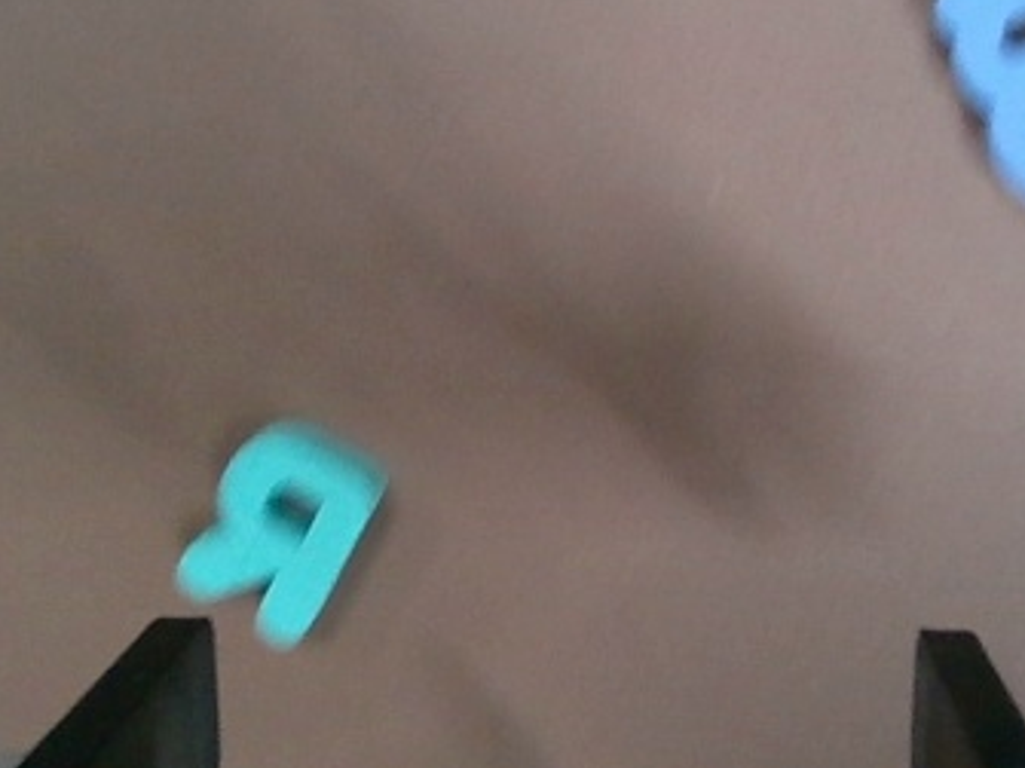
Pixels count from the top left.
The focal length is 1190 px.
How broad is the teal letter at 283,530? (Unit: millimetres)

25mm

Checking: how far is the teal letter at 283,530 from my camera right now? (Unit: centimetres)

20.0cm

